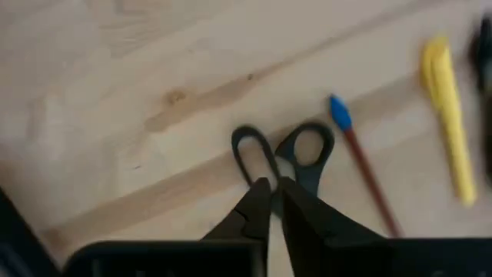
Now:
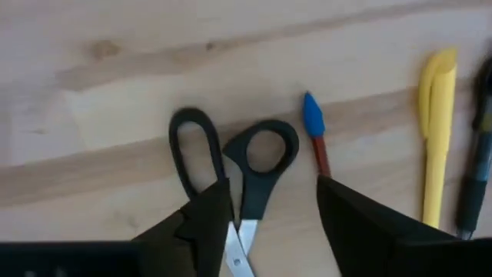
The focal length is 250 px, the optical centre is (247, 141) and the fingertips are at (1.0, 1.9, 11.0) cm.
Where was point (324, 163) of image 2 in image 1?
[358, 148]
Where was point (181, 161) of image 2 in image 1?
[244, 169]
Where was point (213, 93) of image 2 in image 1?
[260, 111]
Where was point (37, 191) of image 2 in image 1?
[137, 214]
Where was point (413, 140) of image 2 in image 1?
[428, 113]
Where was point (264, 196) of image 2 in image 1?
[314, 183]
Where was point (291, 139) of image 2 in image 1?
[327, 135]
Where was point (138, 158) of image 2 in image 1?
[212, 172]
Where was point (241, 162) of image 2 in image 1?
[291, 159]
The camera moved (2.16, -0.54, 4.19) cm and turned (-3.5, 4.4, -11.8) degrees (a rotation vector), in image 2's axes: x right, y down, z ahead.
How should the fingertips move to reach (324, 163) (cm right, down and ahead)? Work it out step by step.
In image 1: (358, 148)
Lens distortion: small
With the camera's turn undone = (358, 148) rotated by (3.5, -4.4, 11.8) degrees = (334, 153)
Shift in x = 334 − 324 = 10 px
Pixels from centre = 334 − 247 = 87 px
Depth = (focal length × move right − pixels from centre × move ahead) ÷ shift = (250 × 2.16 − 87 × 4.19) ÷ 10 = (540 − 364.53) ÷ 10 = 175.47 ÷ 10 = 17.5 cm
Right of the camera = (x − centre x) × depth ÷ focal length = (324 − 247) × 17.5 ÷ 250 = 5.4 cm
Down from the camera = (y − centre y) × depth ÷ focal length = (163 − 141) × 17.5 ÷ 250 = 1.5 cm
Offset = (right, down, depth) − fingertips = (5.4, 1.5, 17.5) − (1.0, 1.9, 11.0) = (4.4, -0.4, 6.5) cm
Would closing now pinch that exact spot? no
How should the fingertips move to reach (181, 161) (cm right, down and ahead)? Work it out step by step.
In image 1: (244, 169)
Lens distortion: small
With the camera's turn undone = (244, 169) rotated by (3.5, -4.4, 11.8) degrees = (221, 151)
Shift in x = 221 − 181 = 40 px
Pixels from centre = 221 − 247 = -26 px
Depth = (focal length × move right − pixels from centre × move ahead) ÷ shift = (250 × 2.16 − (-26) × 4.19) ÷ 40 = (540 − (-108.94)) ÷ 40 = 648.94 ÷ 40 = 16.2 cm
Right of the camera ≈ -4.4 cm
Down from the camera ≈ 1.4 cm
Offset = (right, down, depth) − fingertips = (-4.4, 1.4, 16.2) − (1.0, 1.9, 11.0) = (-5.4, -0.5, 5.2) cm
Would closing now pinch that exact spot? no
